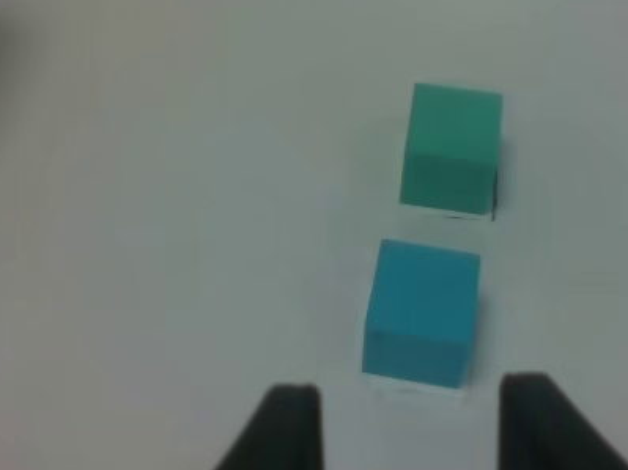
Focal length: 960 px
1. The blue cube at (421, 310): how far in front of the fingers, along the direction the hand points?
8.5 in
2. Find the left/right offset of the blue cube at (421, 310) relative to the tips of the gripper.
right: 0.9 in
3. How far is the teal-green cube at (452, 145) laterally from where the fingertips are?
right: 1.7 in
